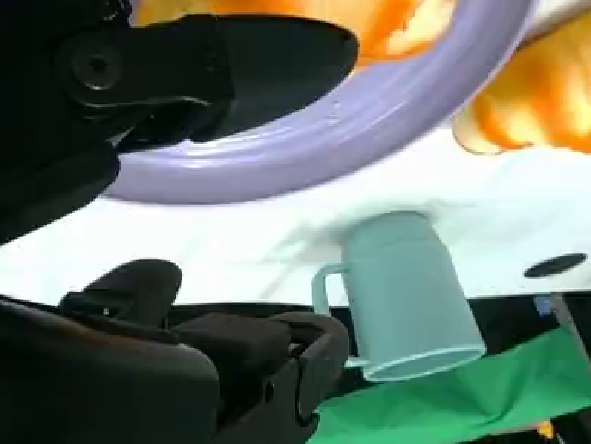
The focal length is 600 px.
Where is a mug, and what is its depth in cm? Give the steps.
Location: (417, 328)
Endpoints: (359, 223), (419, 376)
Size in pixels = sqrt((419 - 359)**2 + (376 - 223)**2) = 164 px
Real size ~ 10.9 cm
Depth = focal length * real size / size in pixels = 600 * 10.9 / 164 = 39.9 cm
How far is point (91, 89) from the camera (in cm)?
7.6
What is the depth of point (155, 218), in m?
0.35
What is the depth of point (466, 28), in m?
0.22
